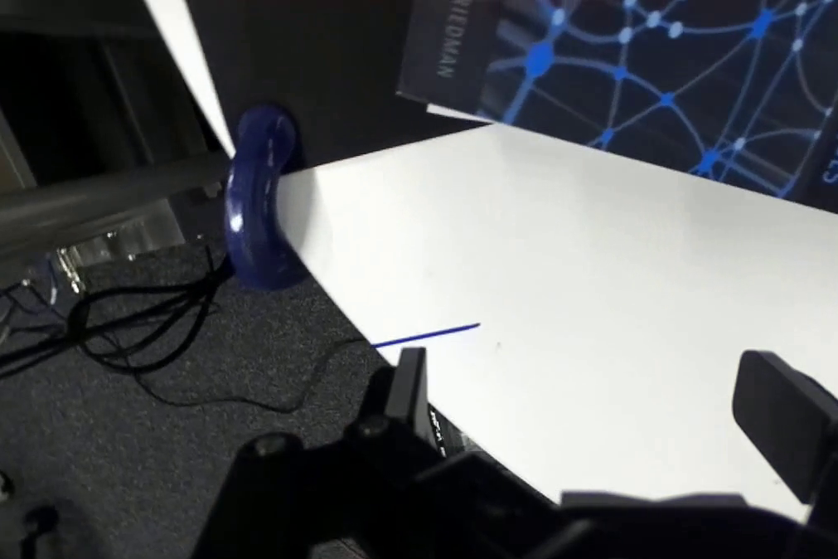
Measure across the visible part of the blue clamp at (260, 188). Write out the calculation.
True size ~ 9.4 cm
Endpoints: (254, 107), (269, 289)
Apparent size = sqrt((269 - 254)**2 + (289 - 107)**2) = 183 px
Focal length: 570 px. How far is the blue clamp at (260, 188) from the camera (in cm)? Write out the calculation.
Depth = focal length * true size / apparent size = 570 * 9.4 / 183 = 29.3 cm
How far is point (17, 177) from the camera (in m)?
0.639
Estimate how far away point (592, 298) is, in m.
0.301
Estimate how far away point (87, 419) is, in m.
1.373
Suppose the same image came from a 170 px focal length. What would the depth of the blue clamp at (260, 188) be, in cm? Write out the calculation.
Depth = focal length * true size / apparent size = 170 * 9.4 / 183 = 8.7 cm
